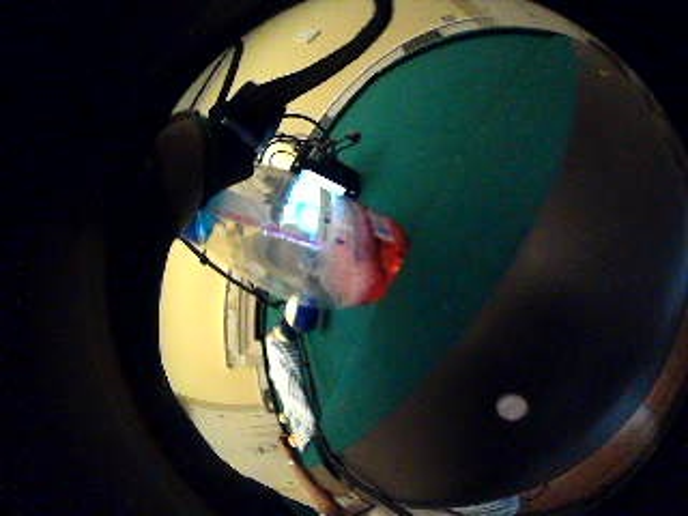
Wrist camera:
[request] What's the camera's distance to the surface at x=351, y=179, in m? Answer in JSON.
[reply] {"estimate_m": 0.233}
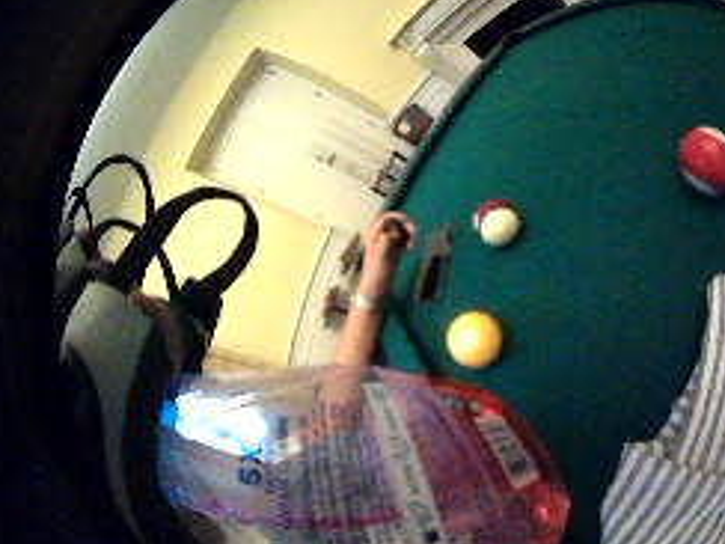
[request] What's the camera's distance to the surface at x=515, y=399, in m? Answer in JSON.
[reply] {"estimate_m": 0.154}
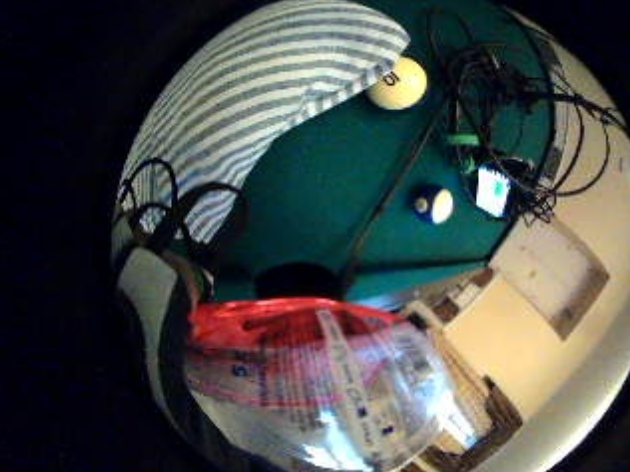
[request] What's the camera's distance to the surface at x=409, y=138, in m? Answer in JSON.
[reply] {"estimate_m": 0.133}
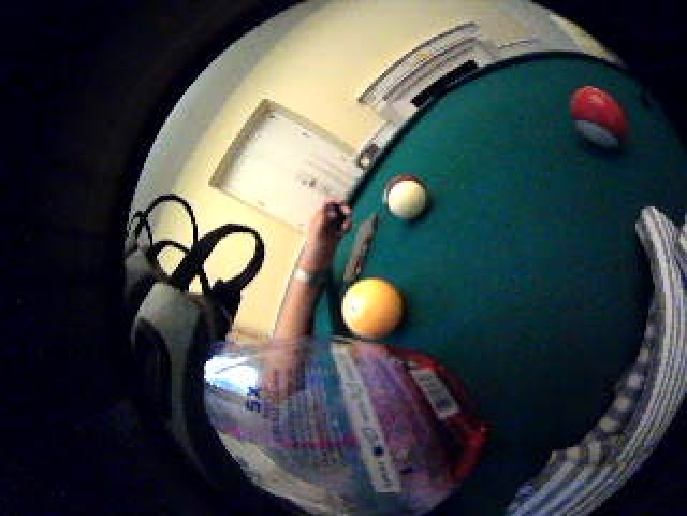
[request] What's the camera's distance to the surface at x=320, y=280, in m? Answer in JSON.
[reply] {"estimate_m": 0.291}
